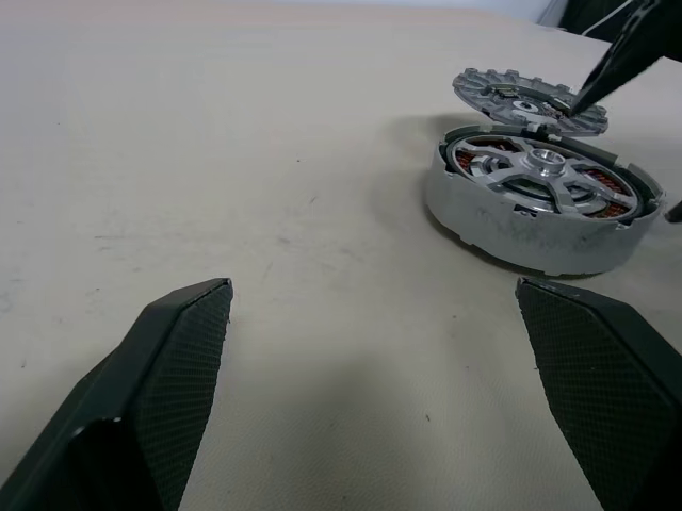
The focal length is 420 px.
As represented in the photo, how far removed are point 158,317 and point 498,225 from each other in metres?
0.137

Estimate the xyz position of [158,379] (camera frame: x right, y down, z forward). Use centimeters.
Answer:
(-2.7, 1.8, 6.2)

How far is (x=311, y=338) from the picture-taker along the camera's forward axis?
0.133m

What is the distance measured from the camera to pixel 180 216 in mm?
177

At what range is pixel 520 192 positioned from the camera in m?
0.175

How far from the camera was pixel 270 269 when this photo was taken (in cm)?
15.8

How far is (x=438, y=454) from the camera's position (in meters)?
0.107

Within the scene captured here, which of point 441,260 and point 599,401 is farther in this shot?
point 441,260

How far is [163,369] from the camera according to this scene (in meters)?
0.064

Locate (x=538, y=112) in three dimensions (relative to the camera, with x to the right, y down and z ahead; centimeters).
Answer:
(11.1, -8.0, 23.6)

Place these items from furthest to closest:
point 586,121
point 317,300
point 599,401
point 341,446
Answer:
point 586,121 → point 317,300 → point 341,446 → point 599,401

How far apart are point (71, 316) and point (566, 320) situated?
13.4 centimetres

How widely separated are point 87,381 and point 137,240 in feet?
0.368

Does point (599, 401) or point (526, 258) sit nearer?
point (599, 401)

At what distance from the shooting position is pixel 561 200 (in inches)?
6.72

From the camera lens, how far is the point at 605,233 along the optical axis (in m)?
0.164

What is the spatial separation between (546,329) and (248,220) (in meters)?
0.126

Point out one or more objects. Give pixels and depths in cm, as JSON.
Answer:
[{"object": "silver spoked rotor", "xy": [538, 169], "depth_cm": 18.7}]
